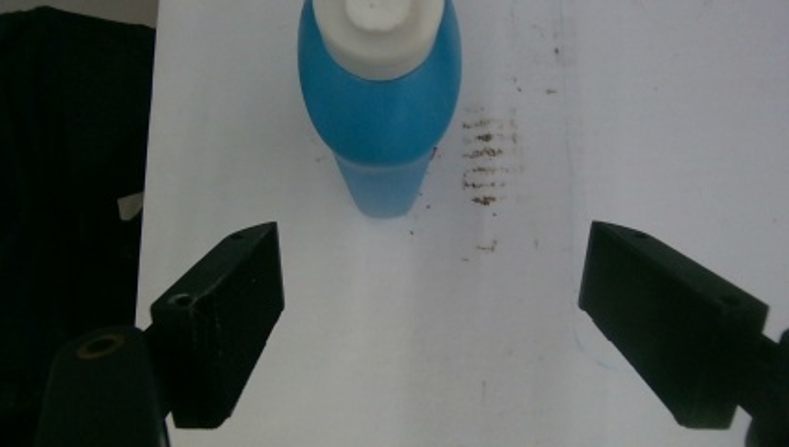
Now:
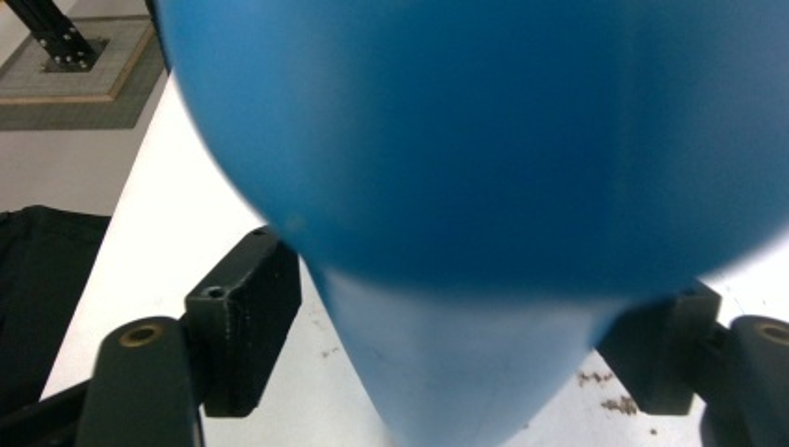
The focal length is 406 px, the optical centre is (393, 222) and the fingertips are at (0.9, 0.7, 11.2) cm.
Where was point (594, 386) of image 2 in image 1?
[471, 190]
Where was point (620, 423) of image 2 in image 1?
[479, 209]
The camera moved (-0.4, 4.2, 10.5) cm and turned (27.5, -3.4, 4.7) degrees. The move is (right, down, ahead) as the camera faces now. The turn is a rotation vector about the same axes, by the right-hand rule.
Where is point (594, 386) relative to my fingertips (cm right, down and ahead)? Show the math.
In image 1: (471, 190)
Lens distortion: small
Without the rotation = (471, 190) rotated by (-27.5, 3.4, -4.7) degrees = (509, 387)
Disparity in x = 509 - 594 = -85 px
Pixels from centre = 509 - 393 = 116 px
Depth = (focal length * move right - pixels from centre * move ahead) / disparity = (406 * (-0.4) - 116 * 10.5) / (-85) = (-162.4 - 1218) / (-85) = -1380.4 / (-85) = 16.2 cm
Right of the camera = (x - centre x) * depth / focal length = (594 - 393) * 16.2 / 406 = 8.0 cm
Down from the camera = (y - centre y) * depth / focal length = (386 - 222) * 16.2 / 406 = 6.5 cm
Offset = (right, down, depth) - fingertips = (8.0, 6.5, 16.2) - (0.9, 0.7, 11.2) = (7.1, 5.8, 5.0) cm
Would closing now pinch that exact spot? no
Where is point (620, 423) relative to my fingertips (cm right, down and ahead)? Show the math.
In image 1: (479, 209)
Lens distortion: small
Without the rotation = (479, 209) rotated by (-27.5, 3.4, -4.7) degrees = (523, 409)
Disparity in x = 523 - 620 = -97 px
Pixels from centre = 523 - 393 = 130 px
Depth = (focal length * move right - pixels from centre * move ahead) / disparity = (406 * (-0.4) - 130 * 10.5) / (-97) = (-162.4 - 1365) / (-97) = -1527.4 / (-97) = 15.7 cm
Right of the camera: about 8.9 cm
Down from the camera: about 7.9 cm
Offset = (right, down, depth) - fingertips = (8.9, 7.9, 15.7) - (0.9, 0.7, 11.2) = (8.0, 7.2, 4.5) cm
Would closing now pinch that exact spot? no
